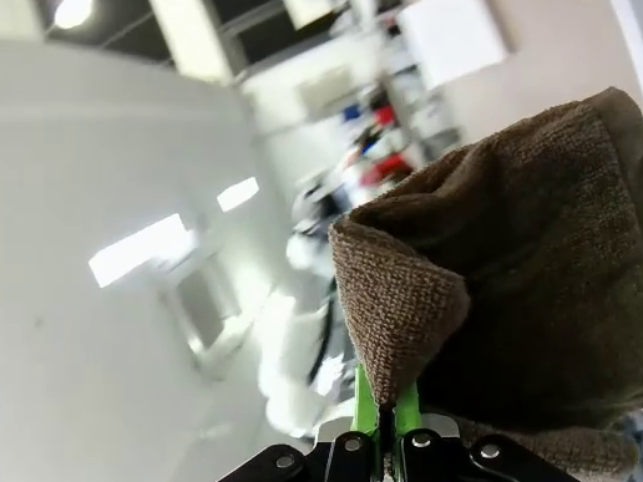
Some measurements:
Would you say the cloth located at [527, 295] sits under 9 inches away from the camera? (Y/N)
Y.
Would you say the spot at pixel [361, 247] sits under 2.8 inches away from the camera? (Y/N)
N.
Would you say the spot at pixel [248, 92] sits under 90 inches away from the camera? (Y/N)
N.
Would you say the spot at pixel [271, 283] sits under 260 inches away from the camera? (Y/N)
Y.
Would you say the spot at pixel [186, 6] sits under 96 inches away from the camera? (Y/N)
N.
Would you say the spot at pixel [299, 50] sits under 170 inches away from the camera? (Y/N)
N.
